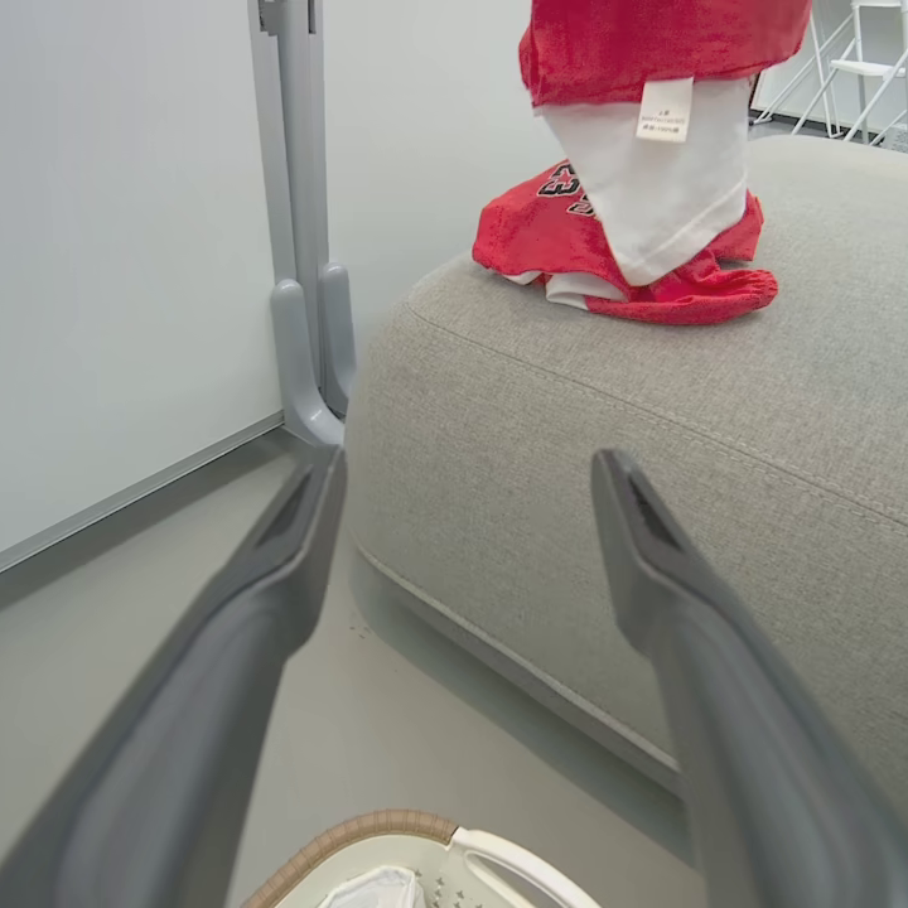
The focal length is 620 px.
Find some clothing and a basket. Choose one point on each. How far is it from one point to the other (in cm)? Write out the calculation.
Clothing: pixel (603, 46), depth ≈ 33.3 cm
Basket: pixel (413, 840), depth ≈ 35.6 cm
Offset in the image plane ≈ 46.4 cm
Depth offset = 35.6 - 33.3 = 2.3 cm
Distance = sqrt(offset in the image plane^2 + depth offset^2) = sqrt(46.4^2 + 2.3^2) = 46.5 cm
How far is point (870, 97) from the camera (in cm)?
263.6
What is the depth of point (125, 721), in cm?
6.6
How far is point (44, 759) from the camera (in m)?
0.50
